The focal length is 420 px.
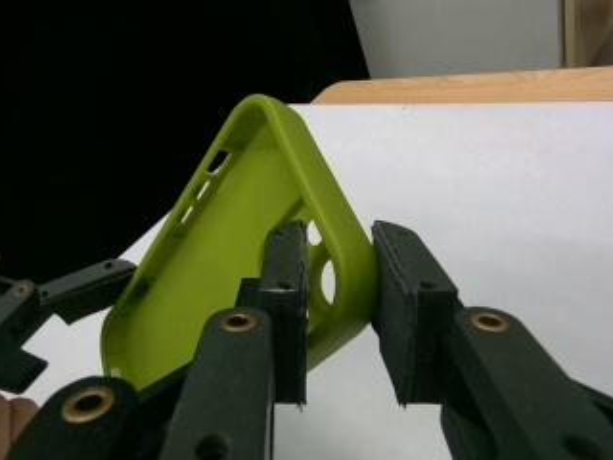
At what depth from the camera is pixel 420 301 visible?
0.07m

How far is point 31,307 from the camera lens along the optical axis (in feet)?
0.57

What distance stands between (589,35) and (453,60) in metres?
0.42

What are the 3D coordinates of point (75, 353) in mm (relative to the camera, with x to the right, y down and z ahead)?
(-210, 112, 373)

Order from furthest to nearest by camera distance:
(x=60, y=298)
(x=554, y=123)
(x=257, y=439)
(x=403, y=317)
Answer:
(x=554, y=123) → (x=60, y=298) → (x=403, y=317) → (x=257, y=439)

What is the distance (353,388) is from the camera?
246mm

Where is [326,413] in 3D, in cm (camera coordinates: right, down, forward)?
(1.2, 10.6, 24.2)

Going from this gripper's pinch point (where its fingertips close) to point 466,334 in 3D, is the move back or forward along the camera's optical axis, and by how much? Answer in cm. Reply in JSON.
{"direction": "back", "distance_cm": 4.9}

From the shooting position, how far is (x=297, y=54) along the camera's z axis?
4.932ft

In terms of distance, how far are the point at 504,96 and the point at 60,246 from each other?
1038 mm

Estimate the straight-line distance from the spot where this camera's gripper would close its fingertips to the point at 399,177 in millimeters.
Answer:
279

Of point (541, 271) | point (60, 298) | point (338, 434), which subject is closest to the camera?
point (60, 298)

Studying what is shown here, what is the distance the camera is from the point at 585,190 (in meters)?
0.28

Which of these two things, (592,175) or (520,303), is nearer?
(520,303)

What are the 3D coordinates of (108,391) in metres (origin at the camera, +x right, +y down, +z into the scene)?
(-0.027, 0.022, 0.055)

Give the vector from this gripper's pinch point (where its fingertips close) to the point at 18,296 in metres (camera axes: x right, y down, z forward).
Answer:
(-0.128, 0.021, 0.059)

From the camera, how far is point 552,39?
1.28m

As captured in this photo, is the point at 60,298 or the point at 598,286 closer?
the point at 60,298

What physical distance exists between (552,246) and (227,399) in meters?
0.27

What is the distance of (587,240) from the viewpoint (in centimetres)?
25.5

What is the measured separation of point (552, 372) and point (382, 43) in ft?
5.82

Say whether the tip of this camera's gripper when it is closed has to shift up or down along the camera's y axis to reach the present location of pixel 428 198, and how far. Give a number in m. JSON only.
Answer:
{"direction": "up", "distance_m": 0.032}

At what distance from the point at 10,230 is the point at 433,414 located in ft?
3.46

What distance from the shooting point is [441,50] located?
1.51 metres

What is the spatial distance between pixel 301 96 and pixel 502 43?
2.324 feet

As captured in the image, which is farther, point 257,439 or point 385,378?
point 385,378

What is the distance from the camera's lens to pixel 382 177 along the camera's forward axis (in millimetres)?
386
